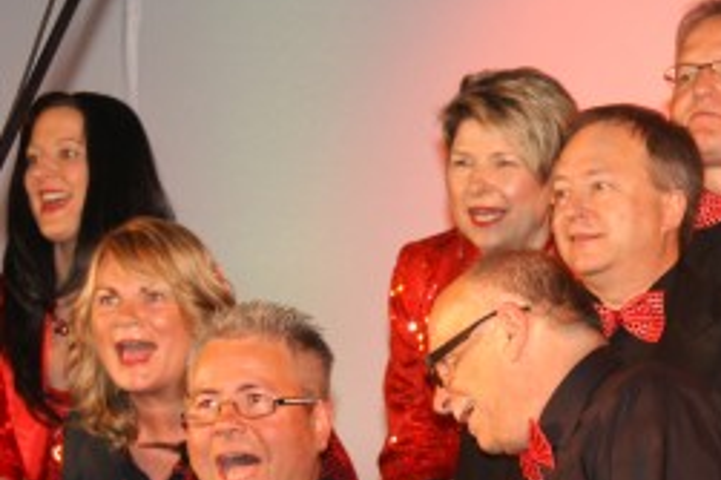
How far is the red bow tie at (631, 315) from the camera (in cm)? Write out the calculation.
Endpoints: (598, 313), (666, 313)
Physical size ≈ 8.8 cm
Size in the image = 666 − 598 = 68 px
Focal length ≈ 6050 px
Depth = focal length × physical size ÷ size in the image = 6050 × 8.8 ÷ 68 = 782.9 cm
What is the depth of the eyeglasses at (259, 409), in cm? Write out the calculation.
Endpoints: (183, 418), (318, 399)
Physical size ≈ 15.7 cm
Size in the image = √((318 − 183)² + (418 − 399)²) = 136 px
Depth = focal length × physical size ÷ size in the image = 6050 × 15.7 ÷ 136 = 698.4 cm
